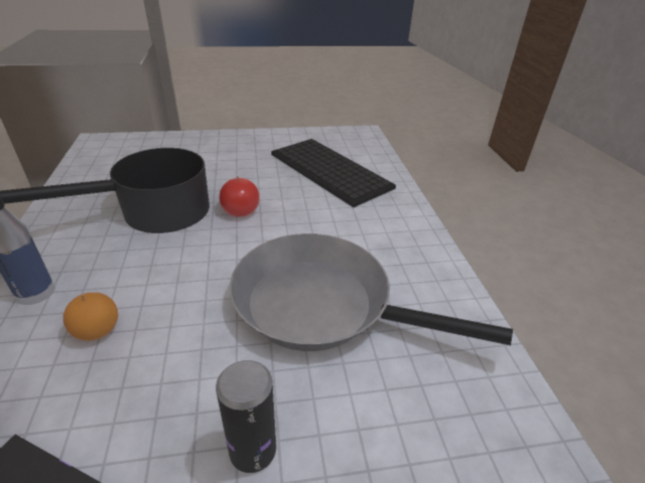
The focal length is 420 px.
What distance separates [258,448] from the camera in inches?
16.92

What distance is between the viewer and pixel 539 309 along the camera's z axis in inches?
63.14

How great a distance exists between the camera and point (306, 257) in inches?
29.06

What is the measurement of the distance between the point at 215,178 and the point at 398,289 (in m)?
0.51

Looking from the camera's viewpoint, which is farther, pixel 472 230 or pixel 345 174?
pixel 472 230

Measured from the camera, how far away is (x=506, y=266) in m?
1.80

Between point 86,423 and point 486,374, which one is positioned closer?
point 86,423

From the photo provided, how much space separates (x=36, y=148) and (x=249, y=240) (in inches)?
62.86

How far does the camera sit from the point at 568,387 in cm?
133.6

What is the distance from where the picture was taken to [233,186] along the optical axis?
802mm

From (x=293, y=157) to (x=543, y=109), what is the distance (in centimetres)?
181.9

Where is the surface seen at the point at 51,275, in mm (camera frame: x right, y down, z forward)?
(-443, 55, 695)

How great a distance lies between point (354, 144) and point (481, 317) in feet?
2.07

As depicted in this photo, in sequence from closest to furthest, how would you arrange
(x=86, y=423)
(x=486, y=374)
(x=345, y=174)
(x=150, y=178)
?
1. (x=86, y=423)
2. (x=486, y=374)
3. (x=150, y=178)
4. (x=345, y=174)

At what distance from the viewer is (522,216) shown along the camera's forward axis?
6.905 ft

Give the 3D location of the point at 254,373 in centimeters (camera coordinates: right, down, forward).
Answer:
(-6.5, 12.7, 40.6)

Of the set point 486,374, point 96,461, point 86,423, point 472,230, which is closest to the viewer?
point 96,461

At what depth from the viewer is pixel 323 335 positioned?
0.61 metres

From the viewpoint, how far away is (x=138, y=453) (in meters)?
0.47

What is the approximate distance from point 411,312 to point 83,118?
5.858ft

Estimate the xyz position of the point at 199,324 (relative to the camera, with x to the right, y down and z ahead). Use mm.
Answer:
(-181, 122, 624)

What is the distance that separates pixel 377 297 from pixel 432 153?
7.120 ft
